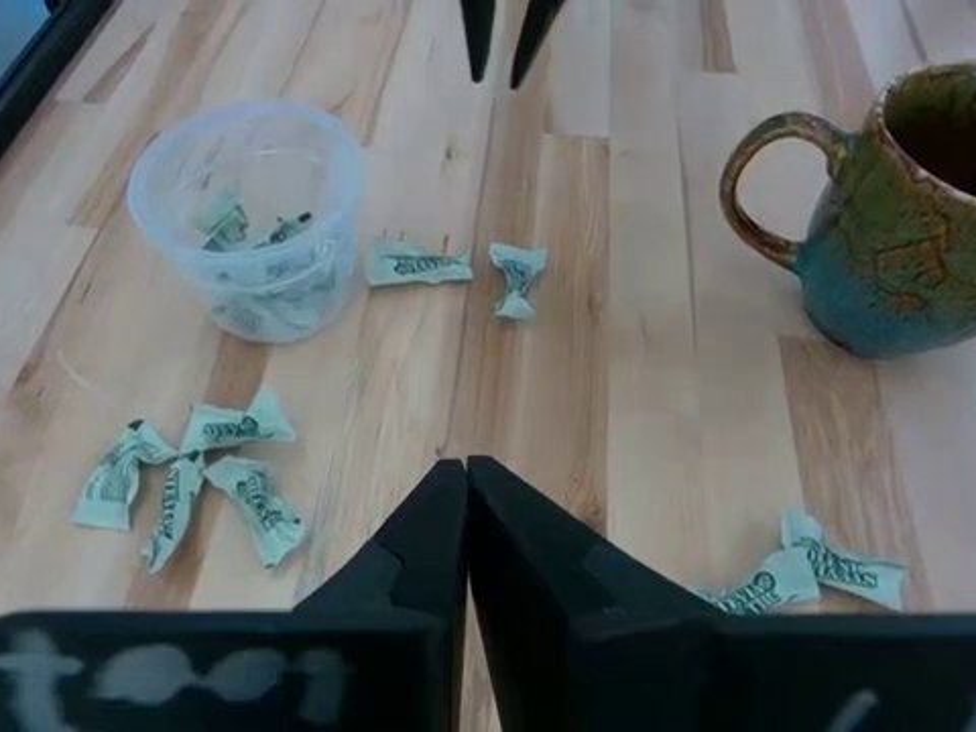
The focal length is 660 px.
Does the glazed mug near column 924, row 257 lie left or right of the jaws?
Right.
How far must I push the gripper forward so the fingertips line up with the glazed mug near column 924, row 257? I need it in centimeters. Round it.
17 centimeters.
